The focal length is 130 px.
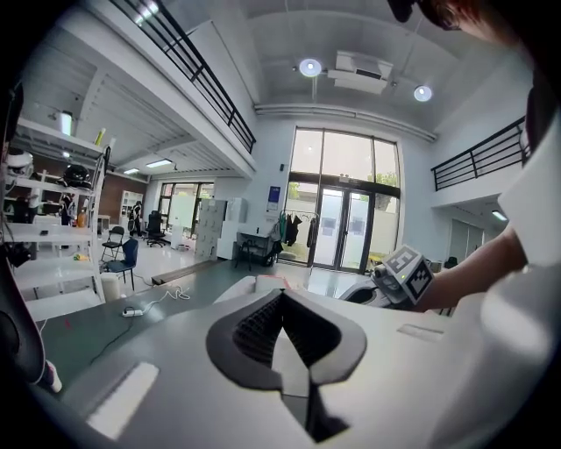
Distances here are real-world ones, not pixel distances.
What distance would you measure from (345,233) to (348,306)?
3926 millimetres

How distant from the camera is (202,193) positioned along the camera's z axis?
4.37m

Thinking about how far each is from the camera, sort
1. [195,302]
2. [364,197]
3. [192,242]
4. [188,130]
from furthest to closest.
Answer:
[192,242], [364,197], [188,130], [195,302]

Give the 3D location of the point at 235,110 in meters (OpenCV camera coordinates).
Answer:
(-1.037, -2.694, 2.466)

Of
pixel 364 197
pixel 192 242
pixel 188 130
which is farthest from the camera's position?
pixel 192 242

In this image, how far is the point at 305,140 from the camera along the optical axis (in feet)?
12.50

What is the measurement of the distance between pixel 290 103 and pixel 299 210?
335.0cm

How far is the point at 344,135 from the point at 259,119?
2899 mm

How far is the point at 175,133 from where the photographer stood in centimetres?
194.3

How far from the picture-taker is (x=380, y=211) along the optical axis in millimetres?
3332

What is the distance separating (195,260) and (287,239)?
2.57 meters

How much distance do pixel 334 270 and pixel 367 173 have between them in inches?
121.67

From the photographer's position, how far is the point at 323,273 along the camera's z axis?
3.32 meters

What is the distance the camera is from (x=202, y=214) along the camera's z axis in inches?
141.89

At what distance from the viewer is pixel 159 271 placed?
7.080ft

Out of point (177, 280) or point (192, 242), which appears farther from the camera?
point (192, 242)

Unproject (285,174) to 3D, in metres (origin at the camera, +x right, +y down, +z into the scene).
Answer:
(0.167, -1.424, 3.621)

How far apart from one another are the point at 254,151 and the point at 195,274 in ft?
12.15

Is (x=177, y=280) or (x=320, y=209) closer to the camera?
(x=177, y=280)

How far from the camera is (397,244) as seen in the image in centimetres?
305.8

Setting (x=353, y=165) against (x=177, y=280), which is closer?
(x=177, y=280)

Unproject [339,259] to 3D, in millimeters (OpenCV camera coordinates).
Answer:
(1738, 1012, 3570)

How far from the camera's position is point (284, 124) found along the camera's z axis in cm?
368.4
